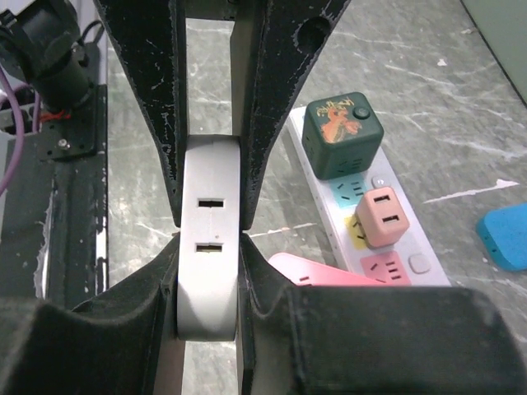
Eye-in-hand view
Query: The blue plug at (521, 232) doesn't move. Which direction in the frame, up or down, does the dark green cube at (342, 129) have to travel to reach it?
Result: Down.
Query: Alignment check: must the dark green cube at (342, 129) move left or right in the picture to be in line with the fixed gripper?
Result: Left.
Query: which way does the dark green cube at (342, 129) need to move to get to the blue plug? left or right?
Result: Right.
